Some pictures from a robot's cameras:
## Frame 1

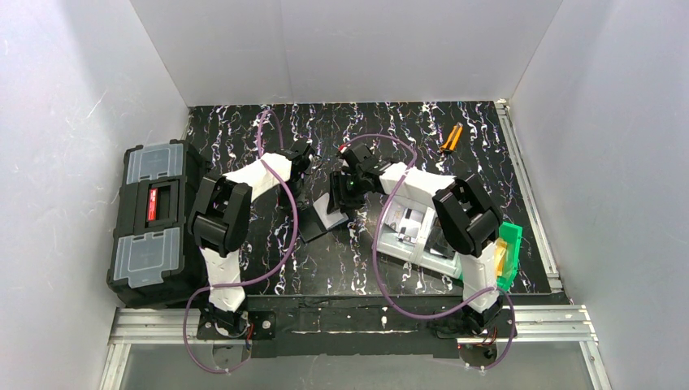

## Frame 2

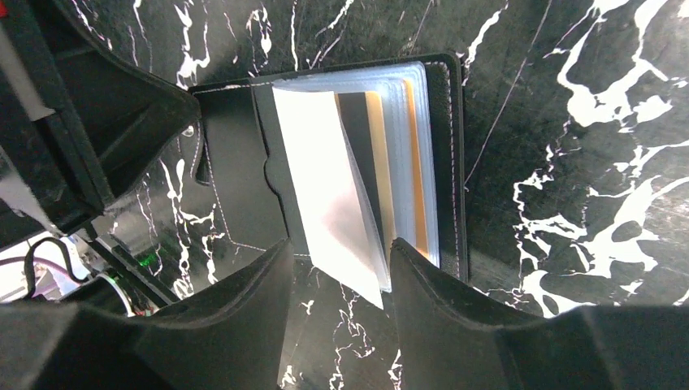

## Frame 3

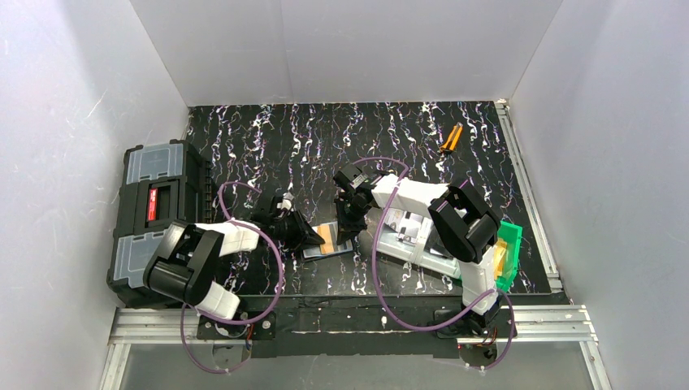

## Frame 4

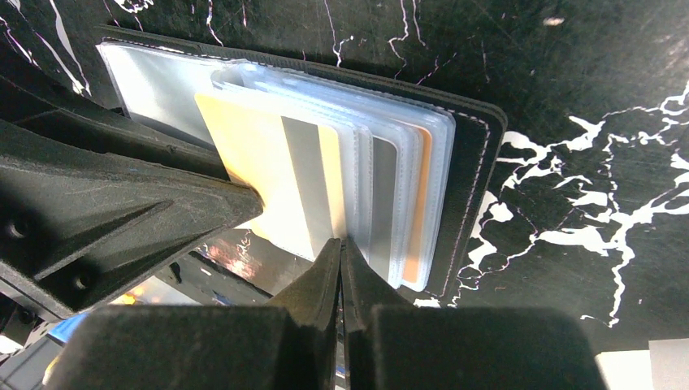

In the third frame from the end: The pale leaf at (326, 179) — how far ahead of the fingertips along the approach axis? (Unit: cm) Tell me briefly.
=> Looks like 3.4 centimeters.
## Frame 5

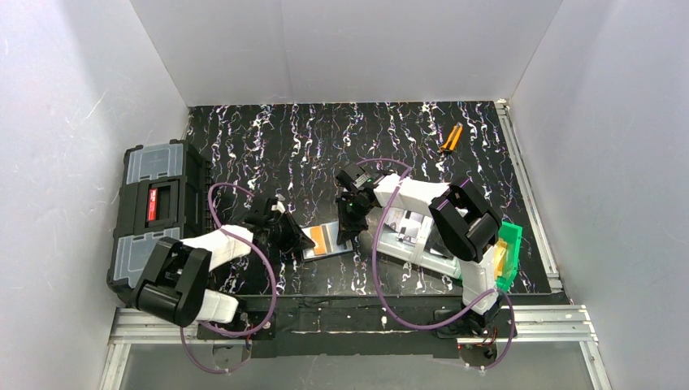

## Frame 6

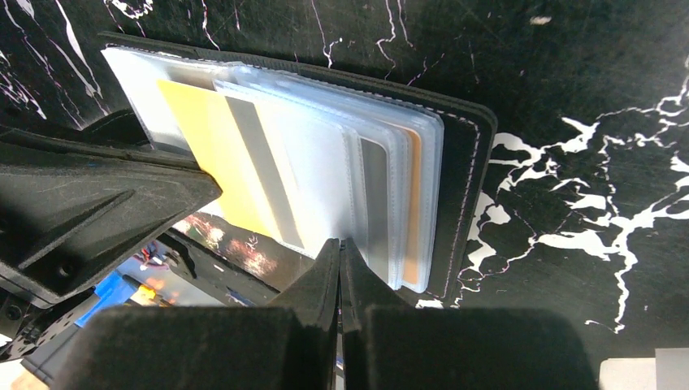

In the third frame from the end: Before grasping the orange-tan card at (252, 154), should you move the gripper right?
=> No
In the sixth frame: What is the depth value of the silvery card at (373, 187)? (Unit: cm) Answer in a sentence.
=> That's 11.1 centimeters.
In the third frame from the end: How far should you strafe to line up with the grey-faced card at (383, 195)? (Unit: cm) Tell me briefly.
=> Best guess: 1.4 centimeters right.
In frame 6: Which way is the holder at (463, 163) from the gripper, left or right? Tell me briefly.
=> Right, judging by the image.
